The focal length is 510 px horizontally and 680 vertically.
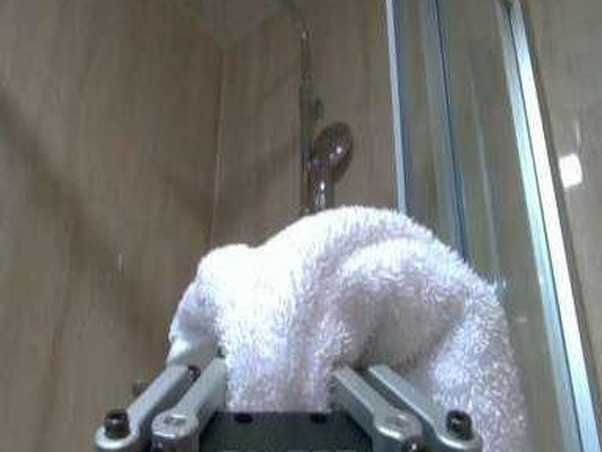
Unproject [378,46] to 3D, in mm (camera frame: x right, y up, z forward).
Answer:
(177, 315, 1195)

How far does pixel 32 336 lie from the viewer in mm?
966

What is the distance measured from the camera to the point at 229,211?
1.380 m

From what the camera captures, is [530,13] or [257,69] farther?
[257,69]

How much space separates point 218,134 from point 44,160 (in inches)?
21.63

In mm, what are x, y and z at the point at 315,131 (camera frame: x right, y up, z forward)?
(34, 177, 1256)

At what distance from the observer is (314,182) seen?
1.183 m

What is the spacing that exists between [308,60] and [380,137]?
323 millimetres

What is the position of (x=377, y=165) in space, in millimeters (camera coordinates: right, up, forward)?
(159, 99, 1110)

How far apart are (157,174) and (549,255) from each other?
88.8cm

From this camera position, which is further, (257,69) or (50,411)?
(257,69)

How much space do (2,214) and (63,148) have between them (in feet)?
0.612

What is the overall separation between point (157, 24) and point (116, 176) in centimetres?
39.8

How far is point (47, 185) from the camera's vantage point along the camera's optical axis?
3.458ft

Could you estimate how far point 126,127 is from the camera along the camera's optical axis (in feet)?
4.086

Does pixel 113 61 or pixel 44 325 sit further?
pixel 113 61

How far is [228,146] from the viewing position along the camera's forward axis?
145.7cm

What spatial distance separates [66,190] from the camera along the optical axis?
1086 mm

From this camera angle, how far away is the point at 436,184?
61.8 centimetres

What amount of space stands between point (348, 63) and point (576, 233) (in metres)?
0.581

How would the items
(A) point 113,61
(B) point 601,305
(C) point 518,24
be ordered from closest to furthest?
1. (B) point 601,305
2. (C) point 518,24
3. (A) point 113,61

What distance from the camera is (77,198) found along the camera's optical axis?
110.3cm

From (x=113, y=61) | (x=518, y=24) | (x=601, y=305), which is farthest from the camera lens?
(x=113, y=61)
